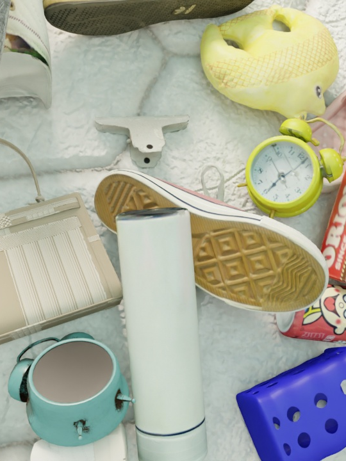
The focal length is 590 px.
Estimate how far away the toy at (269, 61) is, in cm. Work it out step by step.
Edges: (200, 59), (338, 59)
Physical span parallel to the image plane: about 15.4 cm
Span in pixels = 338 - 200 = 138 px
Depth = focal length * physical span / span in pixels = 590 * 15.4 / 138 = 65.8 cm
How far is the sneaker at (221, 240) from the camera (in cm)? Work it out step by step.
Edges: (94, 205), (326, 286)
Physical span parallel to the image plane: about 24.3 cm
Span in pixels = sqrt((326 - 94)^2 + (286 - 205)^2) = 246 px
Depth = focal length * physical span / span in pixels = 590 * 24.3 / 246 = 58.3 cm
